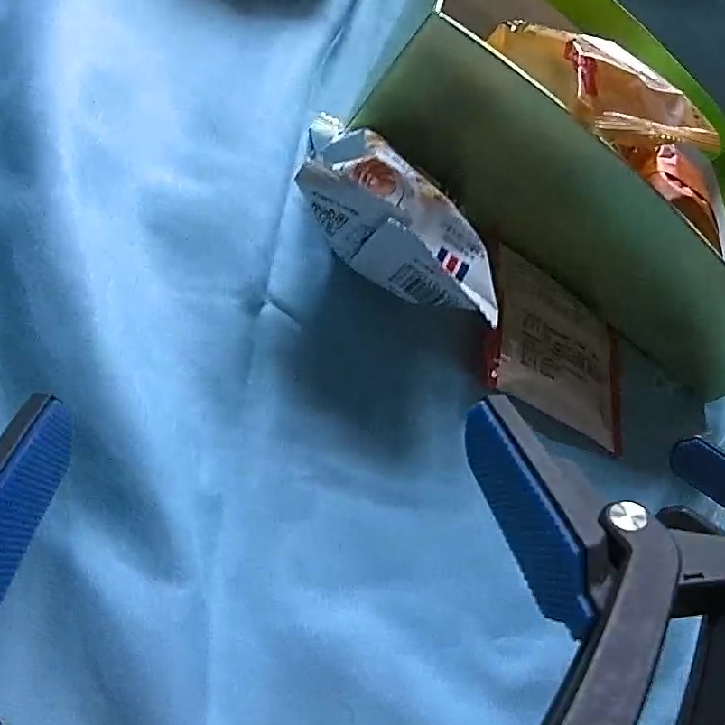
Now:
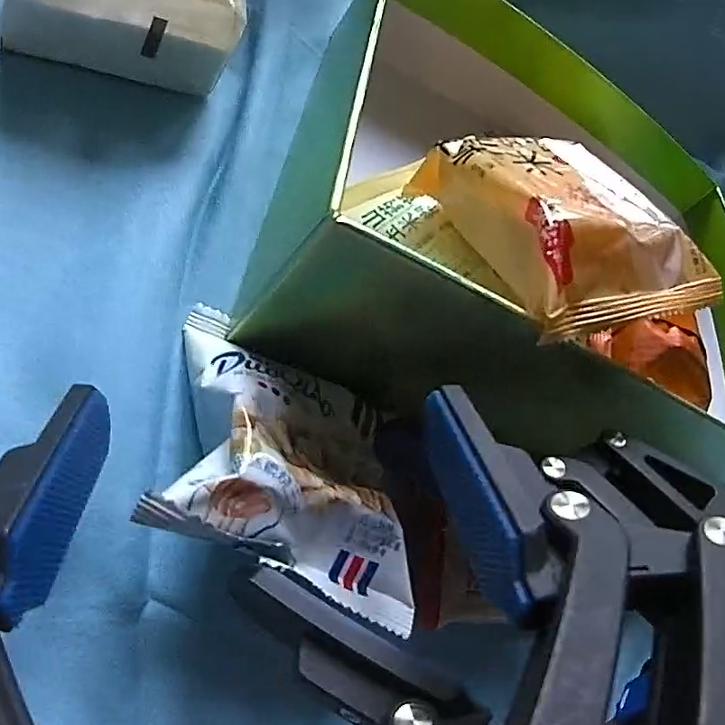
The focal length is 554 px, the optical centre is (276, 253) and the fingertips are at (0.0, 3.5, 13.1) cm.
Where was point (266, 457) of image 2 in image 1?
[390, 158]
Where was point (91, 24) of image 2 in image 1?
out of view
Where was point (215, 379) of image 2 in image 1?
[341, 138]
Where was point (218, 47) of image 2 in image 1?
out of view
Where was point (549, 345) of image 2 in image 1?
[581, 135]
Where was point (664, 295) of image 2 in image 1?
[669, 129]
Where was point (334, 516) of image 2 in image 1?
[438, 212]
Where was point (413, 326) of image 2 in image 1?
[485, 115]
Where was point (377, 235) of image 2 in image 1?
[465, 32]
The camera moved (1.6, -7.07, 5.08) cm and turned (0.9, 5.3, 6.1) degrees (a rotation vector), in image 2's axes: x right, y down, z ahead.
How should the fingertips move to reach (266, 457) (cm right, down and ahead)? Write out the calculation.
Match in image 1: (390, 158)
Lens distortion: small
Corrected for the turn = (390, 158) rotated by (-0.9, -5.3, -6.1) degrees = (327, 159)
Parallax in y = 159 − 457 = -298 px
Pixels from centre = 159 − 253 = -94 px
Depth = (focal length × move down − pixels from centre × move ahead) / parallax = (554 × (-7.07) − (-94) × 5.08) / (-298) = (-3916.78 − (-477.52)) / (-298) = -3439.26 / (-298) = 11.5 cm
Right of the camera ≈ -0.2 cm
Down from the camera ≈ 4.4 cm
Offset = (right, down, depth) − fingertips = (-0.2, 4.4, 11.5) − (0.0, 3.5, 13.1) = (-0.2, 0.9, -1.6) cm
Between the fingers? yes
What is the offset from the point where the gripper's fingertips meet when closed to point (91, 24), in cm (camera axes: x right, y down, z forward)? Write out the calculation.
Match in image 1: out of view, so can't triangulate
Estimated depth ≈ 18.0 cm
Right of the camera ≈ -6.7 cm
Down from the camera ≈ -8.2 cm
Offset = (right, down, depth) − fingertips = (-6.7, -8.2, 18.0) − (0.0, 3.5, 13.1) = (-6.7, -11.7, 4.9) cm
Between the fingers? no
